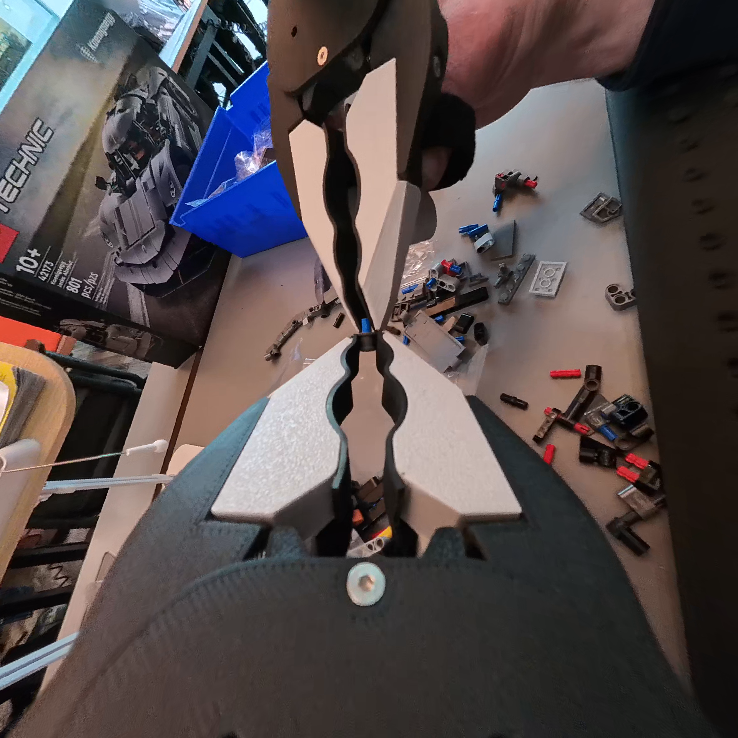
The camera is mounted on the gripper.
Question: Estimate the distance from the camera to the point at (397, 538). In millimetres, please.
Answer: The depth is 199 mm.

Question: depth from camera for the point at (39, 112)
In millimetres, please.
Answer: The depth is 340 mm.

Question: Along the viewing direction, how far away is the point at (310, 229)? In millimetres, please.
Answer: Depth: 155 mm.

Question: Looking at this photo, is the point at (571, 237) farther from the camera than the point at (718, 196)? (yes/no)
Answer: Yes.

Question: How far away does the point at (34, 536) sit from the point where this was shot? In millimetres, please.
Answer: The point at (34, 536) sits about 1724 mm away.

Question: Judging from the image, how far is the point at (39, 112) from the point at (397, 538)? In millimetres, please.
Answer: Around 563 mm, point to point.

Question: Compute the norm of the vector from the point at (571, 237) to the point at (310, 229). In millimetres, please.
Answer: Straight line: 180 mm.

